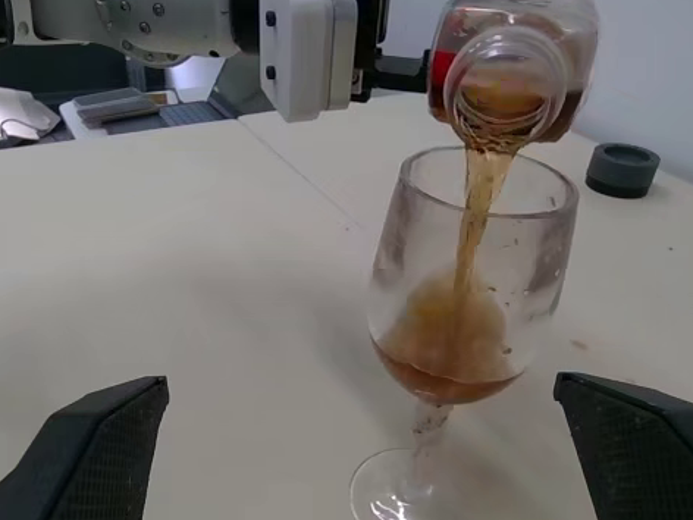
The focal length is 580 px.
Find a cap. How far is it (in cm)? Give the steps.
Location: (624, 169)
Opposite edges: (592, 161), (652, 181)
Size in pixels = √((652 - 592)² + (181 - 161)²) = 63 px
Physical size ≈ 6.1 cm
Depth = focal length · physical size / size in pixels = 580 · 6.1 / 63 = 56.2 cm
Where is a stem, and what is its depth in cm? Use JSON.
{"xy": [416, 486], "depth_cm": 30.1}
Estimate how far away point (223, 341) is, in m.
0.396
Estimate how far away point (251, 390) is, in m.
0.359
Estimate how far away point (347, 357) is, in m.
0.385
